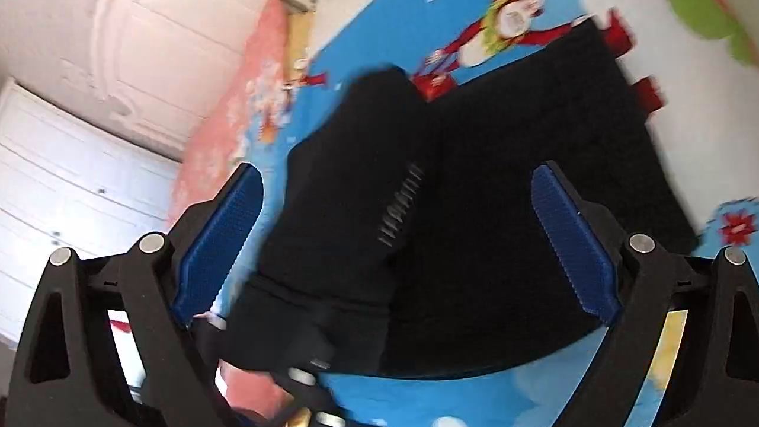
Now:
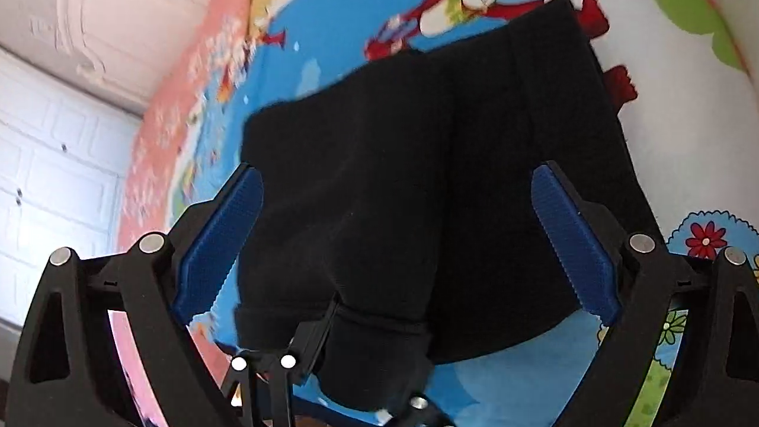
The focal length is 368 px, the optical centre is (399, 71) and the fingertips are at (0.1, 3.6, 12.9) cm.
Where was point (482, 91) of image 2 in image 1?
[525, 114]
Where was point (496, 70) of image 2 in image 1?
[534, 93]
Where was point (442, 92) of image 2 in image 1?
[481, 116]
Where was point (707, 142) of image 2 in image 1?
[731, 137]
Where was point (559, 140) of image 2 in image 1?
[595, 151]
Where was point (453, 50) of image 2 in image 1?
[492, 77]
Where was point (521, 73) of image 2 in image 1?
[558, 94]
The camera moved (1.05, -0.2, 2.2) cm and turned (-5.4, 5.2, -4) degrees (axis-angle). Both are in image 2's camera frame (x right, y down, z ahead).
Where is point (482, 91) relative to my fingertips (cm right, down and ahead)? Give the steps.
In image 1: (525, 114)
Lens distortion: small
Without the rotation = (525, 114) rotated by (5.4, -5.2, 4) degrees = (486, 86)
Disparity in y = 86 - 91 = -5 px, too small to triangulate
Depth: about 23.7 cm
Right of the camera: about 5.5 cm
Down from the camera: about 1.3 cm
Offset = (right, down, depth) - fingertips = (5.5, 1.3, 23.7) - (0.1, 3.6, 12.9) = (5.4, -2.3, 10.8) cm
Between the fingers? no
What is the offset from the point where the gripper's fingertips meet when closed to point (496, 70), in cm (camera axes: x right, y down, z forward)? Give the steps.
In image 1: (534, 93)
Lens distortion: small
Without the rotation = (534, 93) rotated by (5.4, -5.2, 4) degrees = (496, 66)
Disparity in y = 66 - 70 = -4 px, too small to triangulate
Depth: about 23.7 cm
Right of the camera: about 6.4 cm
Down from the camera: about -0.1 cm
Offset = (right, down, depth) - fingertips = (6.4, -0.1, 23.7) - (0.1, 3.6, 12.9) = (6.3, -3.7, 10.8) cm
Between the fingers? no
